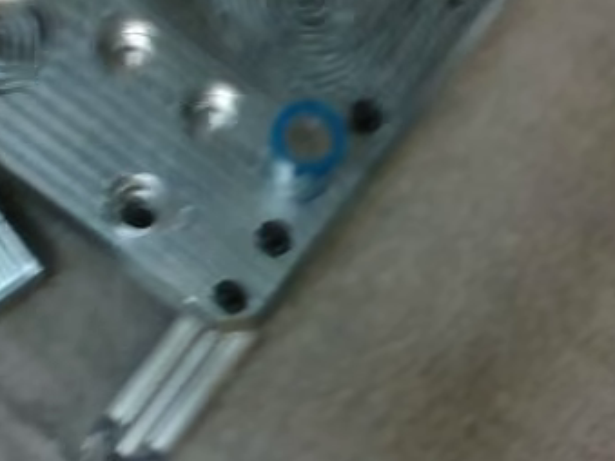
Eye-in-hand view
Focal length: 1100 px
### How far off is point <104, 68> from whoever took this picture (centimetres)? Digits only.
32.4

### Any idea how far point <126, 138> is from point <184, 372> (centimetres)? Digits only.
7.9

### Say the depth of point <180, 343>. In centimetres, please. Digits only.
35.0

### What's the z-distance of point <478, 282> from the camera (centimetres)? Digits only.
38.3

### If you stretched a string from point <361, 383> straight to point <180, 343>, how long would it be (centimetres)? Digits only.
6.6

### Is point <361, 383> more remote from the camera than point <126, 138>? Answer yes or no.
yes

